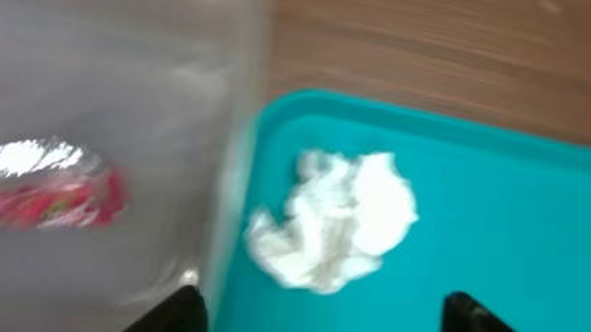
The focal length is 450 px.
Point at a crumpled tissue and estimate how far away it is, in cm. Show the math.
Position in the image: (334, 222)
Edge pixels: (280, 284), (387, 152)
Apparent span = √((387 − 280)² + (284 − 152)²) = 170 px
True span ≈ 10.4 cm
Depth = focal length × true span / apparent span = 450 × 10.4 / 170 = 27.5 cm
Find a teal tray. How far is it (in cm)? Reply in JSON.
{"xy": [532, 274], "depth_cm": 31.5}
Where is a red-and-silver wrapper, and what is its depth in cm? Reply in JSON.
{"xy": [14, 194], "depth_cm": 26.7}
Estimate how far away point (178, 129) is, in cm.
28.8
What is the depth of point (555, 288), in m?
0.317
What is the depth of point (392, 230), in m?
0.281
